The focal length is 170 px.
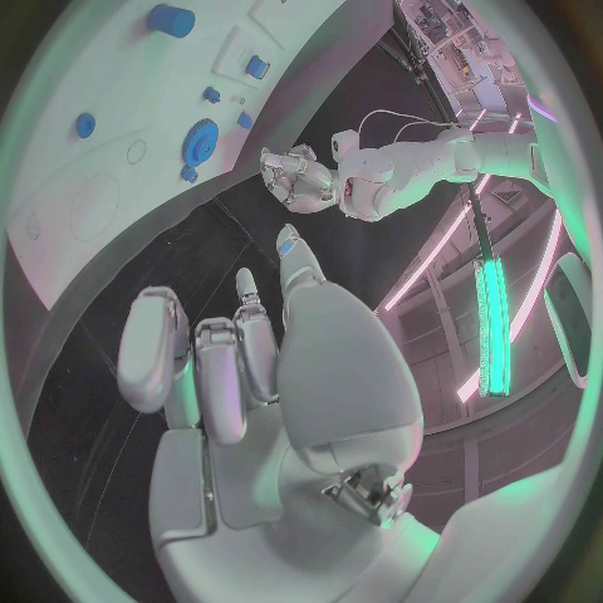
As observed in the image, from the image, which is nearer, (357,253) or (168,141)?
(168,141)

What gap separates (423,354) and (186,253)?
337.9 centimetres

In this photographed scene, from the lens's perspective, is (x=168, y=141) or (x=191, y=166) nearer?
(x=168, y=141)

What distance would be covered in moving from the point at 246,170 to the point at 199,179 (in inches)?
9.07

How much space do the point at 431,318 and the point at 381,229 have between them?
2.32 metres

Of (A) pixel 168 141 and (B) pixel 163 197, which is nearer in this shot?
(A) pixel 168 141

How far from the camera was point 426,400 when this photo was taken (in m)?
2.05

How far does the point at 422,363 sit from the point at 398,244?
7.442ft

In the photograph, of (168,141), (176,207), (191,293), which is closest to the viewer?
(168,141)

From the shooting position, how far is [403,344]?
108.39 inches

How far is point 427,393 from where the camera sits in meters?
2.08

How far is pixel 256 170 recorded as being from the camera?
0.50m

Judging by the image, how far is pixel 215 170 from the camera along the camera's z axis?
28.9cm

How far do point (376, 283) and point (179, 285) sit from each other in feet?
4.34

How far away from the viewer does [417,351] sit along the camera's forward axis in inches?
98.93

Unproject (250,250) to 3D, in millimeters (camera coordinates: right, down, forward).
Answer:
(-260, -237, 953)

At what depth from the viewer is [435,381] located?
2.06 m

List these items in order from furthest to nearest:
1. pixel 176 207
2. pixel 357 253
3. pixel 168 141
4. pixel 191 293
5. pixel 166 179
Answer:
pixel 357 253
pixel 191 293
pixel 176 207
pixel 166 179
pixel 168 141

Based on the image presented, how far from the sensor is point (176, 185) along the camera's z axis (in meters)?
0.21

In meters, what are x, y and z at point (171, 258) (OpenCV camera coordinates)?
(-0.600, -0.169, 0.687)

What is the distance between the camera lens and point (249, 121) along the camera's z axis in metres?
0.23

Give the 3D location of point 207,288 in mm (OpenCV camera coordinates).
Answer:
(-449, -55, 808)

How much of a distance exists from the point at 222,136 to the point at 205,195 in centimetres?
13.0
